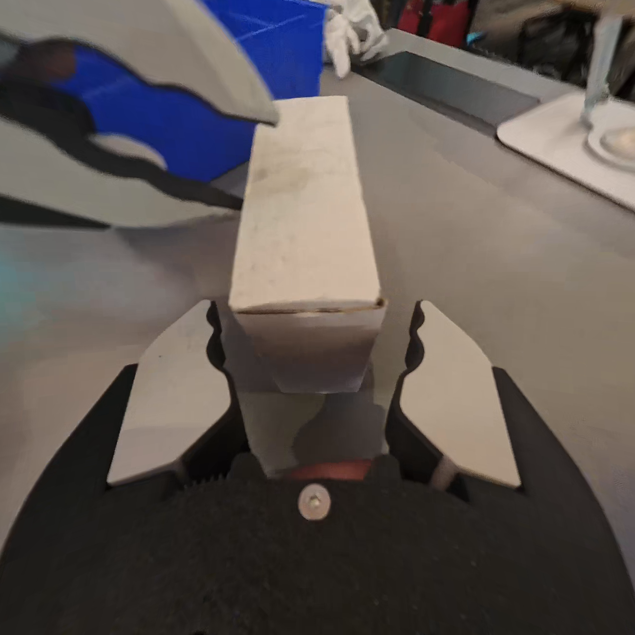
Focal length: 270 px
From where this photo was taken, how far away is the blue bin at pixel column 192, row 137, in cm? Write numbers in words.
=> Twenty-six centimetres
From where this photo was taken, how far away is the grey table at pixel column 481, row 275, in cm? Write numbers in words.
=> Twenty-two centimetres
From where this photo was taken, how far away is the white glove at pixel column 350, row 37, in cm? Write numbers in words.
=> Forty-one centimetres
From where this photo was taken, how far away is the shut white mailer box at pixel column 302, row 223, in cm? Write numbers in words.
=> Eleven centimetres
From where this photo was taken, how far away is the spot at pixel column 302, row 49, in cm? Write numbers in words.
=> Twenty-seven centimetres
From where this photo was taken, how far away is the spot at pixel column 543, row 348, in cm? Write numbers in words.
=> Eighteen centimetres
